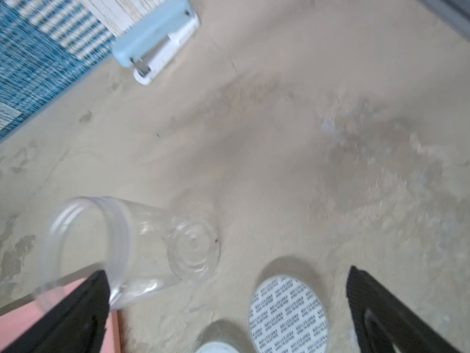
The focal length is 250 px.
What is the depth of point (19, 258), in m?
0.30
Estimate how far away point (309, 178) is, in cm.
20.5
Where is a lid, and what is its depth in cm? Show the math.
Position in the image: (288, 324)
Opposite edges: (249, 322), (326, 322)
Size in the image = 326 − 249 = 77 px
Physical size ≈ 5.3 cm
Distance = focal length × physical size ÷ size in the image = 250 × 5.3 ÷ 77 = 17.2 cm
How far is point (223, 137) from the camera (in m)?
0.25
